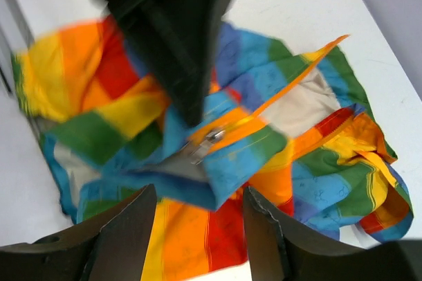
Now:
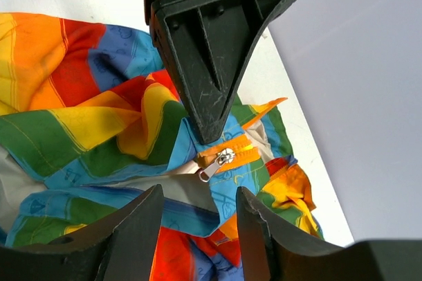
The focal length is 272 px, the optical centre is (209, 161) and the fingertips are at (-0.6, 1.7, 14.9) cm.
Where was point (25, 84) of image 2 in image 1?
[74, 92]
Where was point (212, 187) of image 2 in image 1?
[208, 167]
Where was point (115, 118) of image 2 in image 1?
[151, 103]
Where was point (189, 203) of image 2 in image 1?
[202, 181]
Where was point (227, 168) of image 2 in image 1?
[219, 147]
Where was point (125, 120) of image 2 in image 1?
[160, 104]
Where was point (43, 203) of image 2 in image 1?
[96, 188]
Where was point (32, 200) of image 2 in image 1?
[87, 188]
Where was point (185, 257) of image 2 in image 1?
[238, 223]
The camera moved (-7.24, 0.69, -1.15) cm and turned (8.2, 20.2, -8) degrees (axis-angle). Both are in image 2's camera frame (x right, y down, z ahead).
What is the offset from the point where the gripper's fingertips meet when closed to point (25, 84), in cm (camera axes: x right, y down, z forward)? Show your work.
Same point in image 1: (74, 92)
Lens distortion: small
With the camera's turn undone = (74, 92) rotated by (-8.2, -20.2, 8) degrees = (-57, 89)
Shift in x = -57 - 25 = -82 px
Pixels from centre = -57 - 209 = -266 px
Depth = (focal length · move right - pixels from centre · move ahead) / shift = (272 · (-7.24) - (-266) · (-1.15)) / (-82) = (-1969.28 - 305.9) / (-82) = -2275.18 / (-82) = 27.7 cm
Right of the camera ≈ -19.0 cm
Down from the camera ≈ -8.0 cm
Offset = (right, down, depth) - fingertips = (-19.0, -8.0, 27.7) - (-0.6, 1.7, 14.9) = (-18.4, -9.7, 12.8) cm
If I closed now, would that point be between the fingertips? no
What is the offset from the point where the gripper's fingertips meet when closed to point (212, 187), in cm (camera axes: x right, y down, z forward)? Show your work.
Same point in image 1: (208, 167)
Lens distortion: small
With the camera's turn undone = (208, 167) rotated by (-8.2, -20.2, 8) degrees = (103, 201)
Shift in x = 103 - 212 = -109 px
Pixels from centre = 103 - 209 = -106 px
Depth = (focal length · move right - pixels from centre · move ahead) / shift = (272 · (-7.24) - (-106) · (-1.15)) / (-109) = (-1969.28 - 121.9) / (-109) = -2091.18 / (-109) = 19.2 cm
Right of the camera = (x - centre x) · depth / focal length = (212 - 209) · 19.2 / 272 = 0.2 cm
Down from the camera = (y - centre y) · depth / focal length = (187 - 161) · 19.2 / 272 = 1.8 cm
Offset = (right, down, depth) - fingertips = (0.2, 1.8, 19.2) - (-0.6, 1.7, 14.9) = (0.8, 0.1, 4.3) cm
If I closed now, would that point be between the fingertips? no
